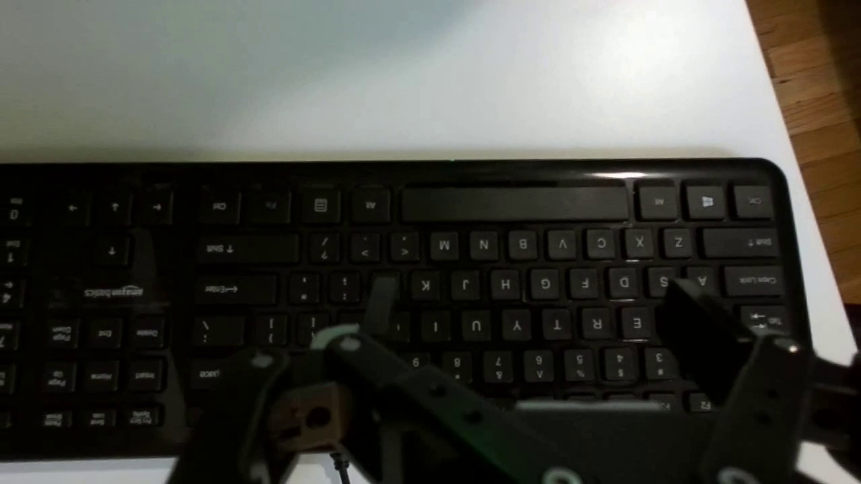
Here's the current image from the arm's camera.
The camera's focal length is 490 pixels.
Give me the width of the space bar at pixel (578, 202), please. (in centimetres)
1.6 centimetres.
